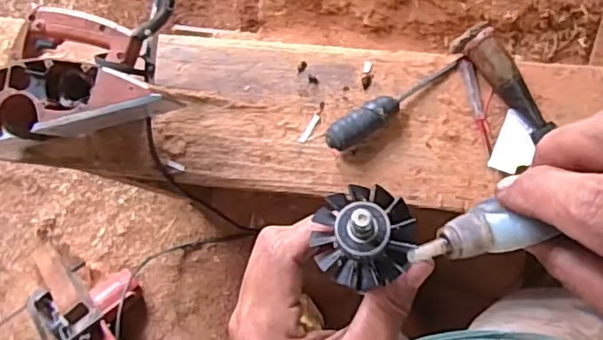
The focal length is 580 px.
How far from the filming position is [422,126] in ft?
2.420

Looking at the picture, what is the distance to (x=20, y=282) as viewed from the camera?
4.944 feet

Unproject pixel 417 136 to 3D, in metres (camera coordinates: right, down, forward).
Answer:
(0.147, -0.043, 0.737)

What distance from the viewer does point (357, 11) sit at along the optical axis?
93.0cm

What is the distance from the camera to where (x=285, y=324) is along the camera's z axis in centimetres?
28.6

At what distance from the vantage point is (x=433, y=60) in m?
0.745

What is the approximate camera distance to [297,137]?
76.2cm

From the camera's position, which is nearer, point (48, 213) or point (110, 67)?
point (110, 67)

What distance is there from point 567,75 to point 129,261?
111.0 cm

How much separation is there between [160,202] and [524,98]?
97.3 centimetres

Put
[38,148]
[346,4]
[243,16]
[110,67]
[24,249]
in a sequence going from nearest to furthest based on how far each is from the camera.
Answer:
[110,67] < [38,148] < [346,4] < [243,16] < [24,249]

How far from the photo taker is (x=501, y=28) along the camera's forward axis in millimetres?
907

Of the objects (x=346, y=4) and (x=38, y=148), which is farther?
(x=346, y=4)

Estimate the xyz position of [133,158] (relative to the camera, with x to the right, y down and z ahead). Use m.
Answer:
(-0.227, -0.015, 0.793)

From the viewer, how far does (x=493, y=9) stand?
893mm

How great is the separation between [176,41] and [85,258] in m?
0.839

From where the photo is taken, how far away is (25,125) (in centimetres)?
71.6

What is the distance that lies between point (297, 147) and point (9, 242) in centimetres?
108.2

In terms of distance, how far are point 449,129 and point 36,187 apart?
117.6cm

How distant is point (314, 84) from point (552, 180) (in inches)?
22.18

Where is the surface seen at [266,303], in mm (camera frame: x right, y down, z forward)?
(-18, 66, 290)

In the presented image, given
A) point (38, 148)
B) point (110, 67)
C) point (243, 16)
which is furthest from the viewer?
point (243, 16)
